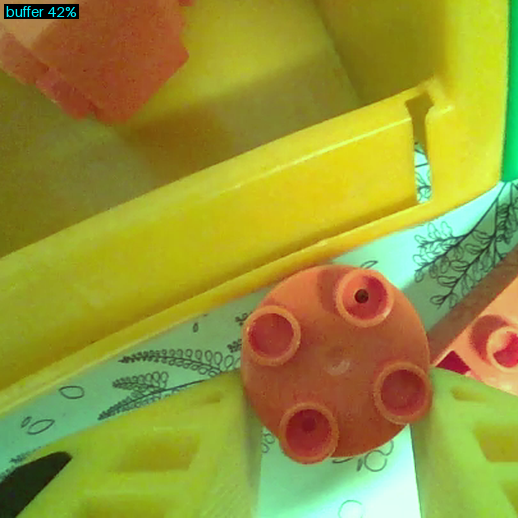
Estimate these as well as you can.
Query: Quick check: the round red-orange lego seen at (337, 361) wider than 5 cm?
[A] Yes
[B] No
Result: B
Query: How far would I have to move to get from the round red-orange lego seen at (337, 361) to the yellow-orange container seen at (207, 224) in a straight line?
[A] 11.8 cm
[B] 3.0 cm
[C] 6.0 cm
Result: B
